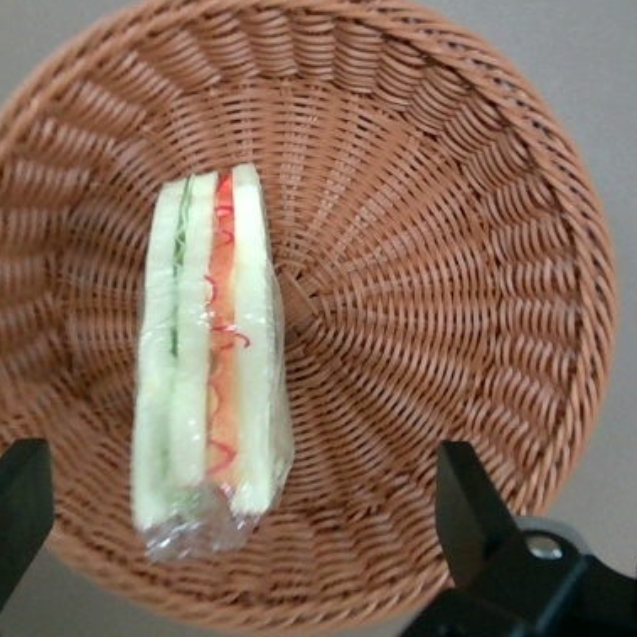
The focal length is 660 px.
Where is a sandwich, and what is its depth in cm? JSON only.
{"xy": [208, 351], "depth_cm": 23.9}
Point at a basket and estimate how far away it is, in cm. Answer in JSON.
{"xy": [546, 235], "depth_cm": 28.8}
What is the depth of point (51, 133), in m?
0.287
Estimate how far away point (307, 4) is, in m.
0.266
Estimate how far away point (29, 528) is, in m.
0.136
